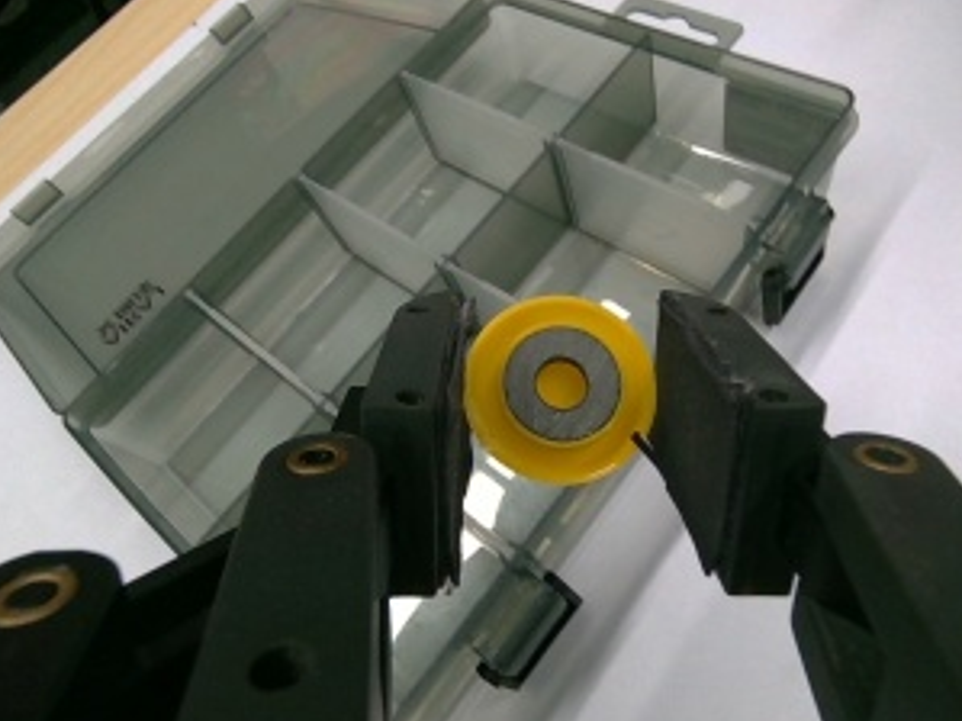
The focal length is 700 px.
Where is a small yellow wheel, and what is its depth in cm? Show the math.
Pixel: (558, 391)
Edges: (559, 297), (559, 484)
Size in pixels = 484 - 297 = 187 px
Actual size ~ 2.6 cm
Depth = focal length * actual size / size in pixels = 700 * 2.6 / 187 = 9.7 cm
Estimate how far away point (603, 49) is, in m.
0.226
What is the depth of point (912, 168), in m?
0.215
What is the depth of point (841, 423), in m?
0.185
